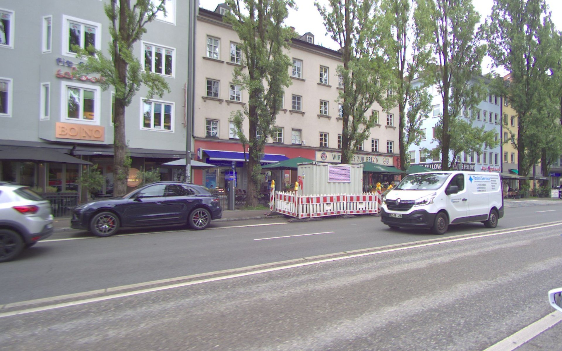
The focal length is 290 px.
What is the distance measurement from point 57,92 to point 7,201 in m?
14.3

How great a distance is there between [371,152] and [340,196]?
18578mm

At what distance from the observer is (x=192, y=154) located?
19934 millimetres

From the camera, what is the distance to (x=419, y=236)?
8.03 meters

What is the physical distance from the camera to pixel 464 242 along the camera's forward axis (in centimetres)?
652

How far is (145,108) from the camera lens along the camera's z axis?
20.0 m

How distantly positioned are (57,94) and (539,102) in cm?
4505

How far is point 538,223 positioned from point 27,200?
14377 millimetres

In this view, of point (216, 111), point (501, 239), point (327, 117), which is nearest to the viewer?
point (501, 239)

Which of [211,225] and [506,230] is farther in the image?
[211,225]

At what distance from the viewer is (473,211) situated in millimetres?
9694

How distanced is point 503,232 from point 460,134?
25891 millimetres

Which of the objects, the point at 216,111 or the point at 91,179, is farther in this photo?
the point at 216,111

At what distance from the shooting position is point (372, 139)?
31.2 meters

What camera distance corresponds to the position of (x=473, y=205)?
9742 mm

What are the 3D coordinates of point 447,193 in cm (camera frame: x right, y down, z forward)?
(510, 49, 896)

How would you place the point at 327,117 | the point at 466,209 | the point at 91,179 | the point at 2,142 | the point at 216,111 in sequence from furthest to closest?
the point at 327,117 > the point at 216,111 > the point at 2,142 > the point at 91,179 > the point at 466,209

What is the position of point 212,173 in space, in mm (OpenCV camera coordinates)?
(-5442, -324, 22324)

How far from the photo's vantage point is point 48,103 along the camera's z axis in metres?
16.6

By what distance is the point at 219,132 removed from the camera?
73.5 feet

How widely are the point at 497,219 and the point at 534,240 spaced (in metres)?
4.27

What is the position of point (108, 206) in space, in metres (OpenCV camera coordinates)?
(-5.19, 0.84, 8.55)

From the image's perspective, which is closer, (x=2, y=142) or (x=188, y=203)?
(x=188, y=203)
